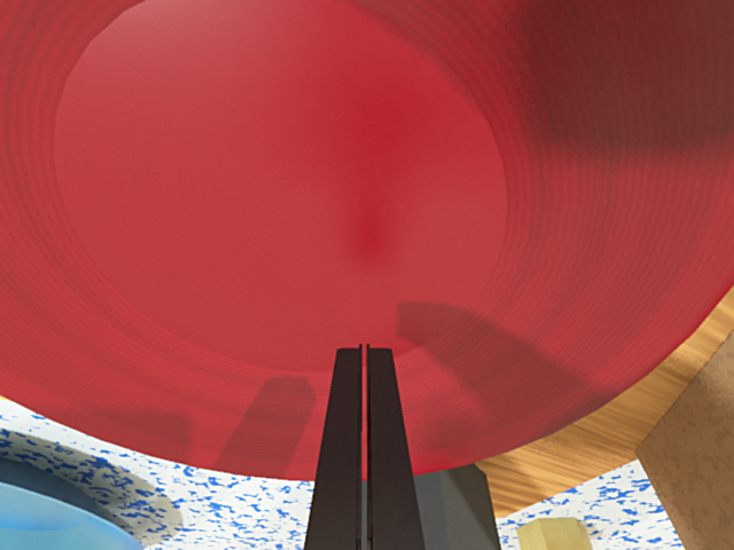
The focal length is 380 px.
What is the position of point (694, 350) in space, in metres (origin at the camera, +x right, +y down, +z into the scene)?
(0.113, 0.026, 0.132)

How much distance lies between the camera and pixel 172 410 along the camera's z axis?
13.6 cm

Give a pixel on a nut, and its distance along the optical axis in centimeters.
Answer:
(553, 535), 23.0 centimeters

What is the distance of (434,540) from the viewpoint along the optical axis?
13.8 centimetres

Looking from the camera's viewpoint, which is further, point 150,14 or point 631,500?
point 631,500

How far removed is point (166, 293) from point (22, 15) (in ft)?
0.23

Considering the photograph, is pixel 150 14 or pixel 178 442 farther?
pixel 178 442

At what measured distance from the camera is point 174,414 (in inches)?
5.37

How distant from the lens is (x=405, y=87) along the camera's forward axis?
0.08 meters

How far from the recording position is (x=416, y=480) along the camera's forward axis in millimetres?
156

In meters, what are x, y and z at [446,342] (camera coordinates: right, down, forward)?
(0.026, 0.022, 0.124)

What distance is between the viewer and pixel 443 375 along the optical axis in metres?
0.13

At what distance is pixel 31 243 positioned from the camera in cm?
9.9

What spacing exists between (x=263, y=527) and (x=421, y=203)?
0.27 meters

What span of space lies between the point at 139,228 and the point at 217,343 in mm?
47

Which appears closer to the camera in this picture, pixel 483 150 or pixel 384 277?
pixel 483 150

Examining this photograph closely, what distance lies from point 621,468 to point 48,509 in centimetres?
33.5

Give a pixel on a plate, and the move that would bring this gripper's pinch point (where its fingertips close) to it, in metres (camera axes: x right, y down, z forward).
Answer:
(354, 214), offset (-0.002, -0.037, 0.000)

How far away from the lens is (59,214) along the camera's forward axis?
97mm
